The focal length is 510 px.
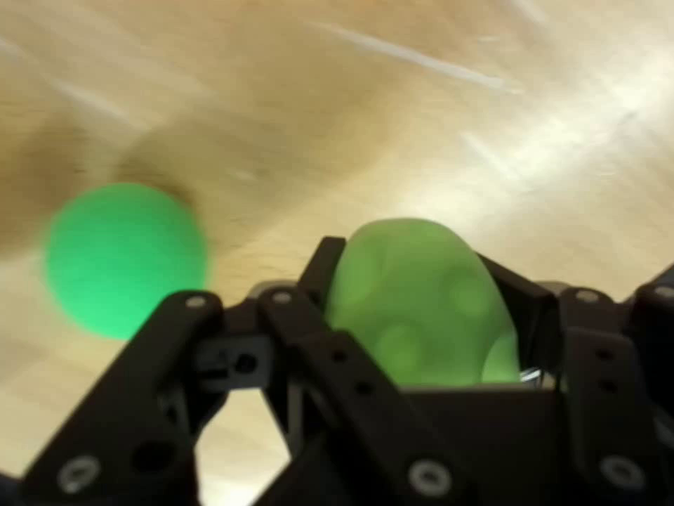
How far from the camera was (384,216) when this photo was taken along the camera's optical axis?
0.230 m

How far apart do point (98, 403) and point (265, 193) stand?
149 mm

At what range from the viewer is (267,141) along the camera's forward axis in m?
0.212

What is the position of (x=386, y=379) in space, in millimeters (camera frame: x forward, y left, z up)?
(86, -8, -21)

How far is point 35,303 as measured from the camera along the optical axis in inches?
9.98

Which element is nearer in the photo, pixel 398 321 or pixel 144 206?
pixel 398 321

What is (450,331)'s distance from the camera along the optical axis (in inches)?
4.95

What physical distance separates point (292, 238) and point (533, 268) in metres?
0.112

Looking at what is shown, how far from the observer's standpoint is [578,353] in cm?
9.5

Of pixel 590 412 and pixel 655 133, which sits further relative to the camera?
pixel 655 133

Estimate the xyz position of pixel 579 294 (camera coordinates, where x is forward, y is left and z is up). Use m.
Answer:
(0.124, -0.057, -0.010)

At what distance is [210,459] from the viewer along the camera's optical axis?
30.8cm

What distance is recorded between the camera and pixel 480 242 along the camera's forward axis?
237 millimetres

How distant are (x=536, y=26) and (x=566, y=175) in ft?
0.203

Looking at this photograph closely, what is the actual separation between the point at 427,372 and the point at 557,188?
0.446ft

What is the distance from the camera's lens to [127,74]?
0.648 ft

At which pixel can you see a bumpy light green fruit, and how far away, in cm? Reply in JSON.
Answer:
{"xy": [420, 308], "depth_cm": 12.7}

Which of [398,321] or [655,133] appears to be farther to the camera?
[655,133]
